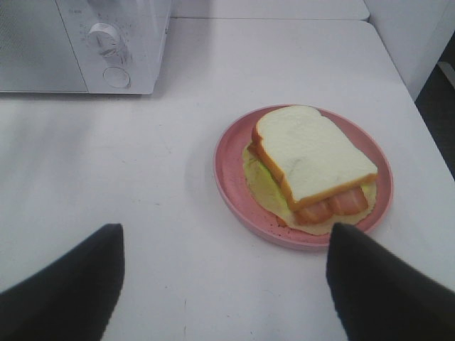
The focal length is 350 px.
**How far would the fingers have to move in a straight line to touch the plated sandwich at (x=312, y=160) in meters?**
0.292

